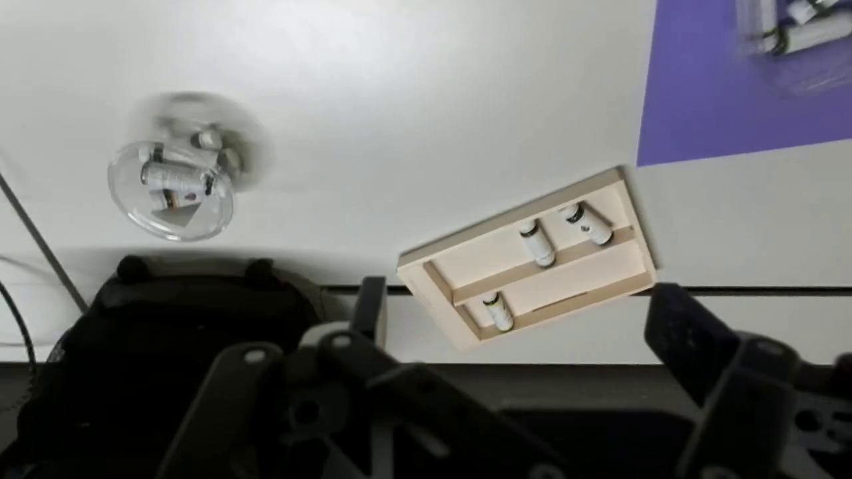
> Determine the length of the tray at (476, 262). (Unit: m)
approximately 0.285 m
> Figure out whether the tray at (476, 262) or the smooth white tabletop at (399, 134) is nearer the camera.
the smooth white tabletop
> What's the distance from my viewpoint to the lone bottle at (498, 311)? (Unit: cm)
approximately 66.2 cm
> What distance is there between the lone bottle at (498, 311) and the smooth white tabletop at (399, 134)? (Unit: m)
approximately 0.283 m
